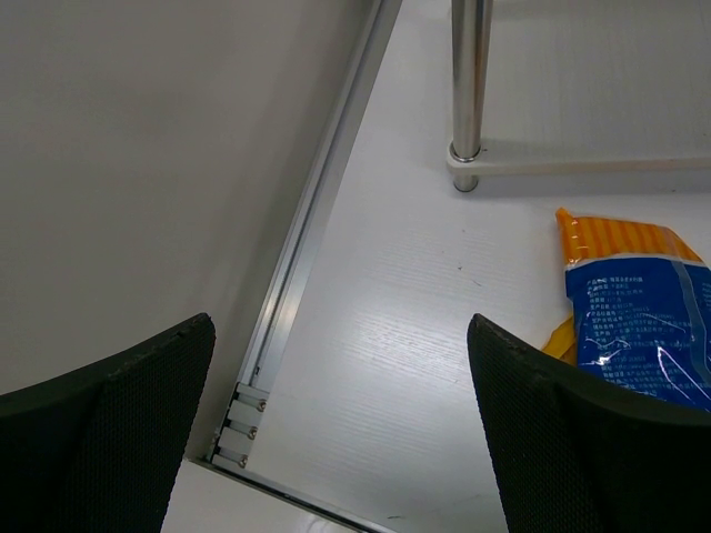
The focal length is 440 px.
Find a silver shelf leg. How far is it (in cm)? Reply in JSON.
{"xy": [478, 19], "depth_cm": 26.6}
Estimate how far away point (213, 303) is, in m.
0.460
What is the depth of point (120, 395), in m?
0.092
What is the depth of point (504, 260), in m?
0.443
